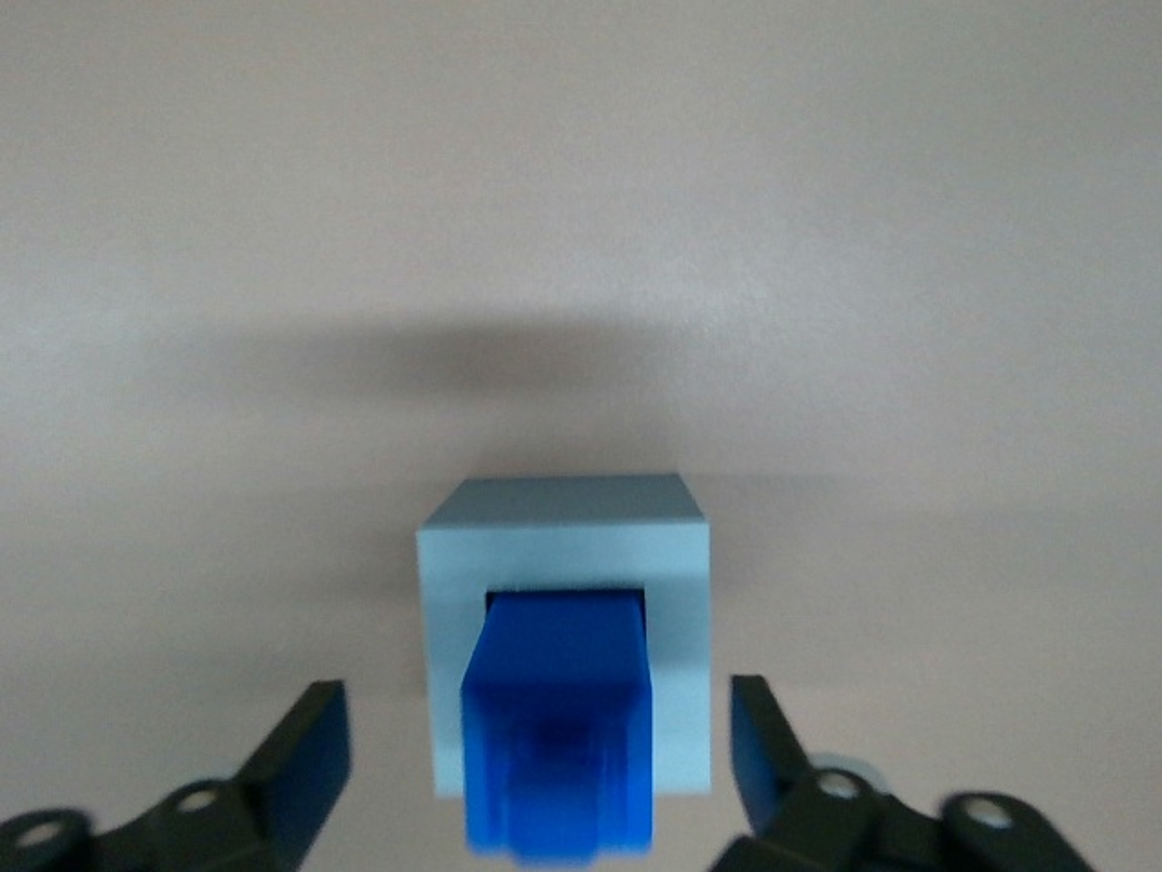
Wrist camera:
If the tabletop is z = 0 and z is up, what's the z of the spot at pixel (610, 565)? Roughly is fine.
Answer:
~0.08 metres
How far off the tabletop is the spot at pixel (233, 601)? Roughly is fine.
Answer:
~0.00 metres
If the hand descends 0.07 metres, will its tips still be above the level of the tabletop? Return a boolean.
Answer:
true
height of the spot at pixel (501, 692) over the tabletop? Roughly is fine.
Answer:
~0.14 metres
